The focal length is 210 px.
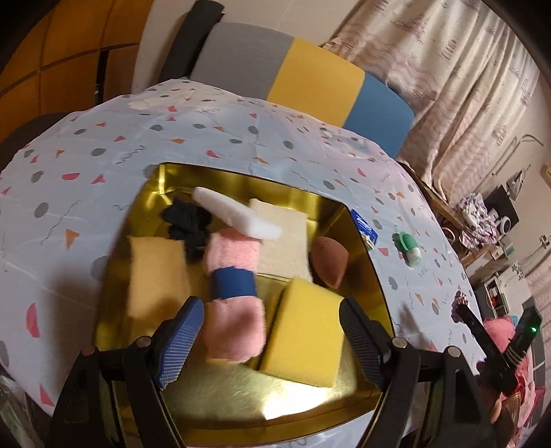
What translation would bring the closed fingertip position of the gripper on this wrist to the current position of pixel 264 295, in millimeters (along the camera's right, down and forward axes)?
(-6, 25, 94)

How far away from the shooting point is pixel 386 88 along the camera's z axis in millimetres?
768

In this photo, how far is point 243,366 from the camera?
0.171 m

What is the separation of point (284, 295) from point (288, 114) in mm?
825

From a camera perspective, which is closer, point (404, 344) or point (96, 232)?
point (404, 344)

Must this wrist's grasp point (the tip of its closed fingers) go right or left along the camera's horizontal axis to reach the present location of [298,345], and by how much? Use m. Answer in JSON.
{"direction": "right", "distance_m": 0.025}

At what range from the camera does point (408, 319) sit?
298mm

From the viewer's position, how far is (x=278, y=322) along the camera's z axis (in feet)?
0.589

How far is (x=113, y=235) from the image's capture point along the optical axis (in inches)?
7.80

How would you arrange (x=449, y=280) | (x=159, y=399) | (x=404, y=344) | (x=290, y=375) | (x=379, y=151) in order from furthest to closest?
(x=379, y=151) > (x=449, y=280) > (x=290, y=375) > (x=404, y=344) > (x=159, y=399)

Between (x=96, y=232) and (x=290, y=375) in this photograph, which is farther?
(x=96, y=232)

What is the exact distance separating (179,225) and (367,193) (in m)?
0.511

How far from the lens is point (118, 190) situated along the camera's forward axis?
236mm

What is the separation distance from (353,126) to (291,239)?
920mm

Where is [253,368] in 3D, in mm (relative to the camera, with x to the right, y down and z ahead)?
(-16, 120, 172)

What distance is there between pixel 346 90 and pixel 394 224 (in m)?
0.723

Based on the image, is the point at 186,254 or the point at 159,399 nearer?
the point at 159,399

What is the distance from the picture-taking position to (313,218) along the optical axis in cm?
33.1

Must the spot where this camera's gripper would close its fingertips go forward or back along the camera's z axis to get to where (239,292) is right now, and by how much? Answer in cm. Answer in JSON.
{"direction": "forward", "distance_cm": 4.7}

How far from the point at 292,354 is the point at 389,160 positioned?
82.1 centimetres

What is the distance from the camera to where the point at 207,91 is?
57.4 centimetres

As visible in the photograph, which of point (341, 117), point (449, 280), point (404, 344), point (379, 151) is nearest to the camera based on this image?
point (404, 344)

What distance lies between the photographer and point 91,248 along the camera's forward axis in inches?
6.95

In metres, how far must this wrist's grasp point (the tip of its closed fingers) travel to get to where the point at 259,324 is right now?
0.054

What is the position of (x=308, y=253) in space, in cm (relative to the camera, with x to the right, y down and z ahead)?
(4.9, 1.6, 27.2)

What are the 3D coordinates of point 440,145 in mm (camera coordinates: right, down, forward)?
(1081, -600, 914)

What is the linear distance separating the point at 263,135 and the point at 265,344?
1.637 ft
